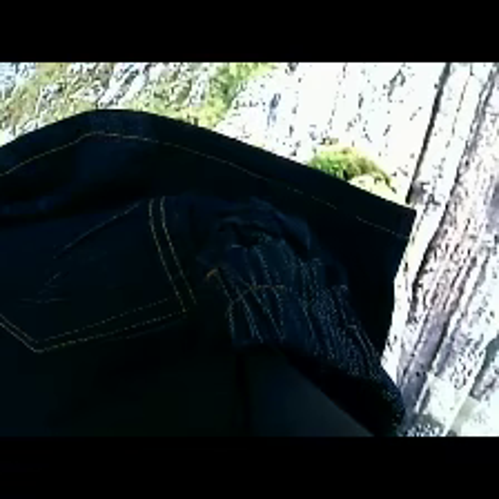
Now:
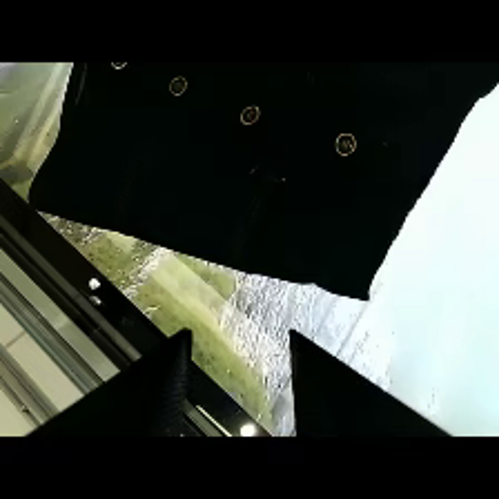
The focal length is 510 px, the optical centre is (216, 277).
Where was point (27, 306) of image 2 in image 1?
out of view
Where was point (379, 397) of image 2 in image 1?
on the gripper
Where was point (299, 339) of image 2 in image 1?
on the gripper
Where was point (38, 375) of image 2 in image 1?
out of view
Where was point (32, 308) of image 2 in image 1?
out of view
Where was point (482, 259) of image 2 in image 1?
out of view
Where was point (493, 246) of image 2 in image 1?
out of view
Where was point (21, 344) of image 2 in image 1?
out of view
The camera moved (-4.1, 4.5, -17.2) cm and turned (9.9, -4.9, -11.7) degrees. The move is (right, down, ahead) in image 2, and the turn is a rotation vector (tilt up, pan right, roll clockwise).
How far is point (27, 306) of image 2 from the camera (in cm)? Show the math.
In image 1: out of view, so can't triangulate
Depth by eye ≈ 63.0 cm
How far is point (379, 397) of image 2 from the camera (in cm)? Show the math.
In image 1: it moves with the camera, so can't triangulate
Depth by eye ≈ 11.7 cm
